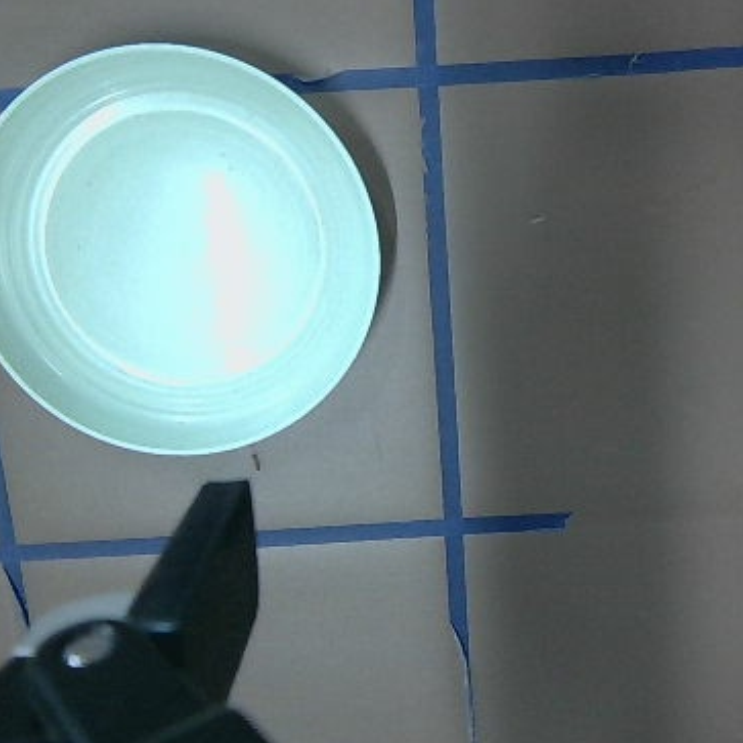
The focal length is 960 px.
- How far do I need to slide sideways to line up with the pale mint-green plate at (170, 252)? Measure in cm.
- 16.6cm to the left.
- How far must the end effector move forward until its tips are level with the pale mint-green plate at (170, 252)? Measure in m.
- 0.311m.
